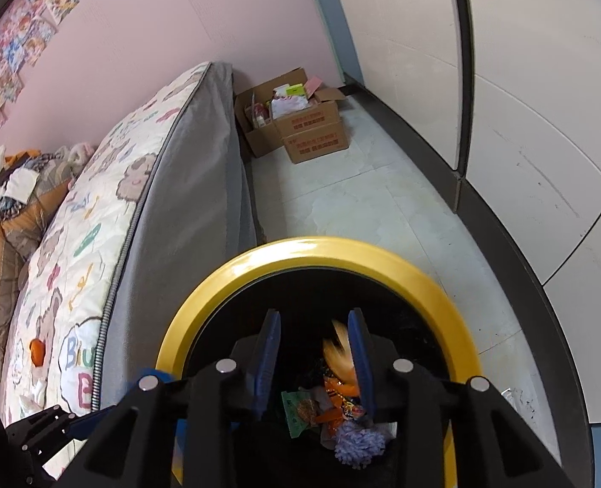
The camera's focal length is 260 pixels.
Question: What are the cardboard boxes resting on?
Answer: The tiled floor

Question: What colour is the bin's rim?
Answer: Yellow

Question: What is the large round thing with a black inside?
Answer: It is a trash bin.

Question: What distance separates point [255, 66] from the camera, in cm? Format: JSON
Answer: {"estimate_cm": 125.3}

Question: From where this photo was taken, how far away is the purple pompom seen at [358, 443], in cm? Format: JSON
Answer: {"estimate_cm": 24.1}

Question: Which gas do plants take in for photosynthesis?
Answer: Carbon dioxide

